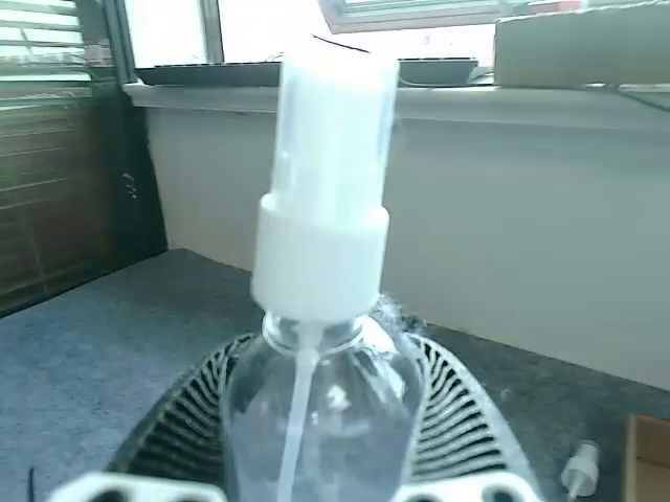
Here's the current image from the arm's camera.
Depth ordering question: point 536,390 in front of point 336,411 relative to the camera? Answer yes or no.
No
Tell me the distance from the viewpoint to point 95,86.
The camera is 27.5 inches from point 95,86.
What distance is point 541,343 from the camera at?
Roughly 19.7 inches from the viewpoint.
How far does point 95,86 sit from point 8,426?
That's roughly 19.1 inches.
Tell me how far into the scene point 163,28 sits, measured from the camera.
29.7 inches.
